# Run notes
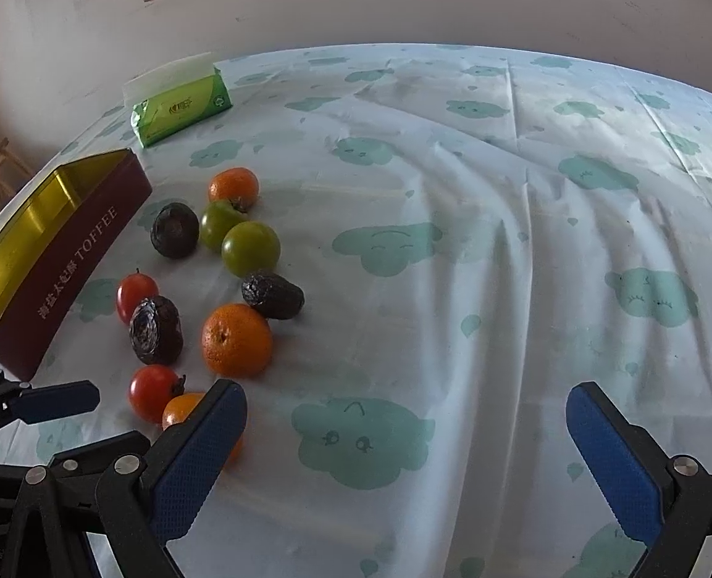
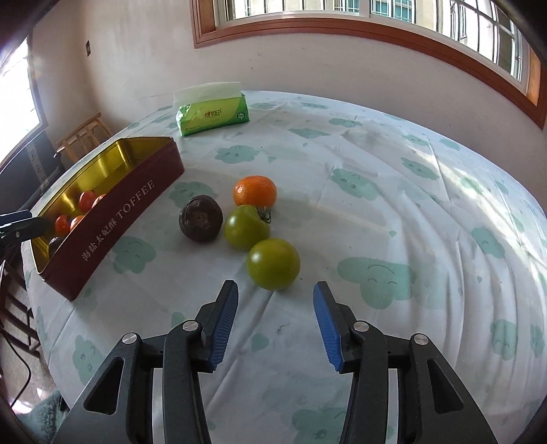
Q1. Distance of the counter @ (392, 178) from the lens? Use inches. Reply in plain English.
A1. The camera sees the counter @ (392, 178) at a depth of 9 inches.

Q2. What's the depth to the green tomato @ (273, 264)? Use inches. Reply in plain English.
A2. The green tomato @ (273, 264) sits 5 inches from the camera.

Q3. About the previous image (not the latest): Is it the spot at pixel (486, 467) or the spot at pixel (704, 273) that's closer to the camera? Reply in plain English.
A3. Between the spot at pixel (486, 467) and the spot at pixel (704, 273), the one closer to the camera is the spot at pixel (486, 467).

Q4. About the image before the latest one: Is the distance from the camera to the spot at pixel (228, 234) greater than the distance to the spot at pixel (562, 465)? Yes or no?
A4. Yes

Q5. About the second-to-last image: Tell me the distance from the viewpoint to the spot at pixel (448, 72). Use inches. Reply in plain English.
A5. The scene depth at the spot at pixel (448, 72) is 17 inches.

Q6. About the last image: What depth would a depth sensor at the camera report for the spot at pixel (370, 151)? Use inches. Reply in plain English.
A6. The scene depth at the spot at pixel (370, 151) is 11 inches.

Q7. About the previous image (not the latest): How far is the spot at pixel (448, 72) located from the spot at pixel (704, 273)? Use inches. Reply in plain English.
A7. The 3D distance between the spot at pixel (448, 72) and the spot at pixel (704, 273) comes to 15 inches.

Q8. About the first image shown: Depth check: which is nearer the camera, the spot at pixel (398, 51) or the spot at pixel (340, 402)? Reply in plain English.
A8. Between the spot at pixel (398, 51) and the spot at pixel (340, 402), the one that comes first in depth is the spot at pixel (340, 402).

